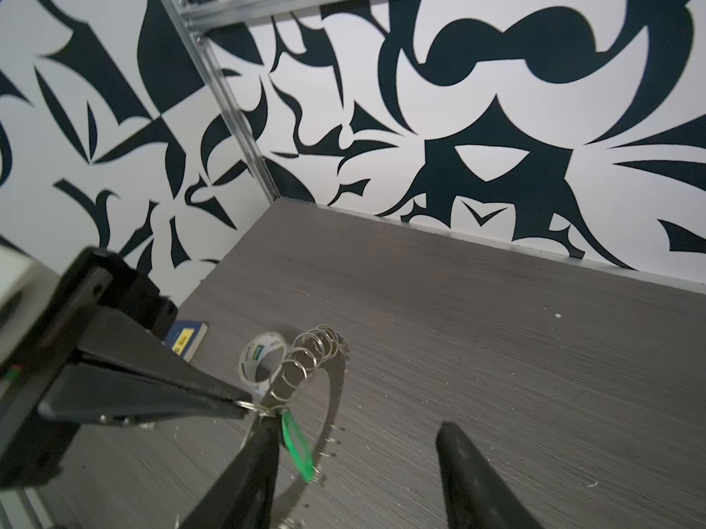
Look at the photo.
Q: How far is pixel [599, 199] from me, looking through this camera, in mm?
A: 453
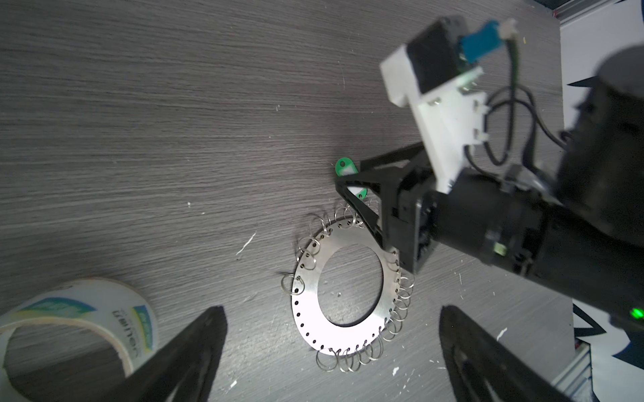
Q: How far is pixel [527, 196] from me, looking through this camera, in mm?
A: 130
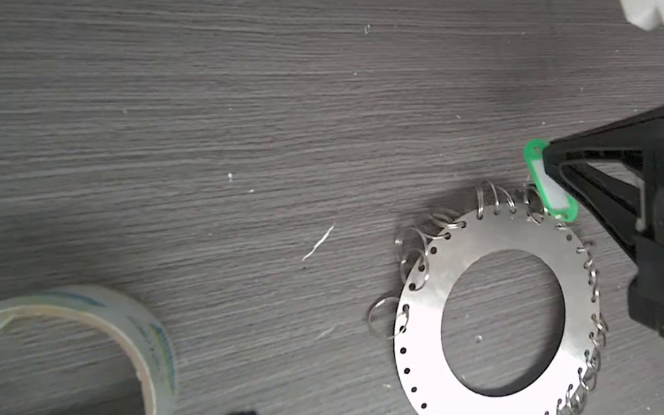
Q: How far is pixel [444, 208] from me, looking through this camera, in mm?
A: 299
